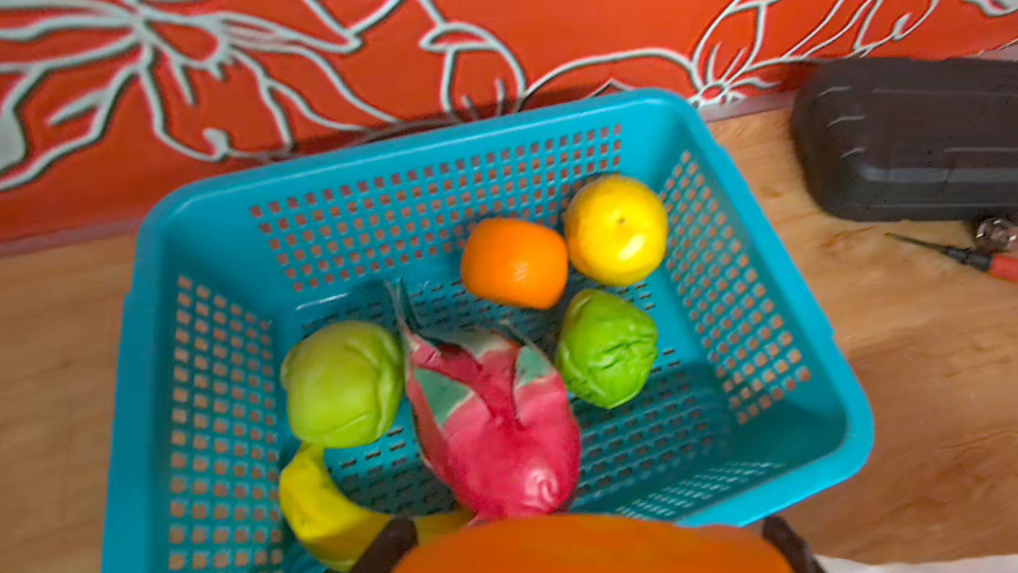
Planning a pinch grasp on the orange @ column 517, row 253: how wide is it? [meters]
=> 0.071
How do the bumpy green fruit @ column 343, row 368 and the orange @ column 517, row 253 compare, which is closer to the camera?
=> bumpy green fruit
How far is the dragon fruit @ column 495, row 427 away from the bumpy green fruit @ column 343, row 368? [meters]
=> 0.099
